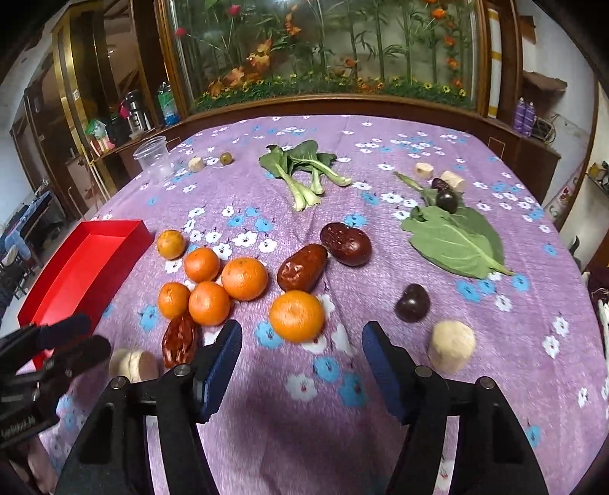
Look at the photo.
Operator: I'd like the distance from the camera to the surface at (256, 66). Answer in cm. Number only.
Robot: 93.1
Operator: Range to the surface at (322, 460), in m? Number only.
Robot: 0.101
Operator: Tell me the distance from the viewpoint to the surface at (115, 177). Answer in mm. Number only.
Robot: 1521
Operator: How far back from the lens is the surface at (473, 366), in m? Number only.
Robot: 0.123
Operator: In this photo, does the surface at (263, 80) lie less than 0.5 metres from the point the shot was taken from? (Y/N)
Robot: N
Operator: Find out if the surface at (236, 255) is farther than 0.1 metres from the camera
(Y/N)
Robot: Y
